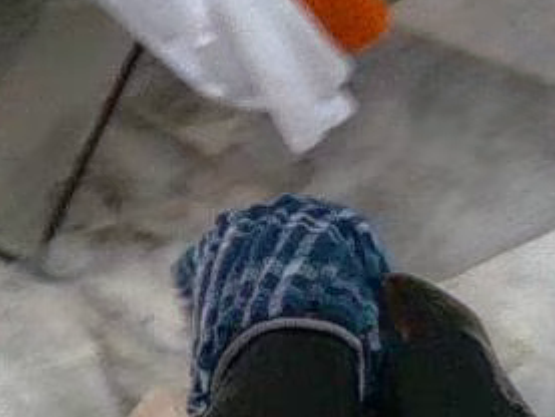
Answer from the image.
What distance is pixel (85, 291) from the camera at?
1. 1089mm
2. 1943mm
1
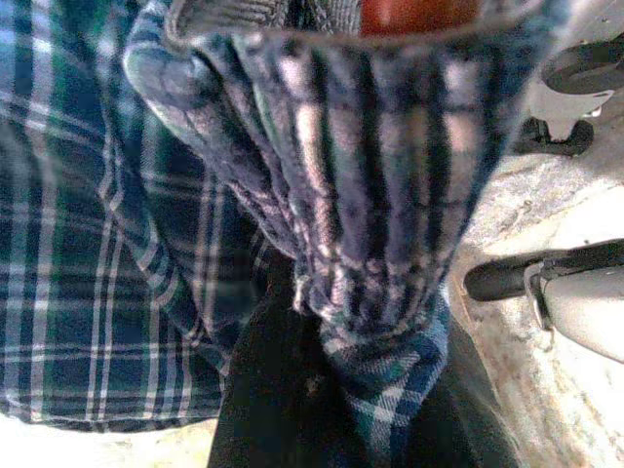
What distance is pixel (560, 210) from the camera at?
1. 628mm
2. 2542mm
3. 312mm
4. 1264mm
1
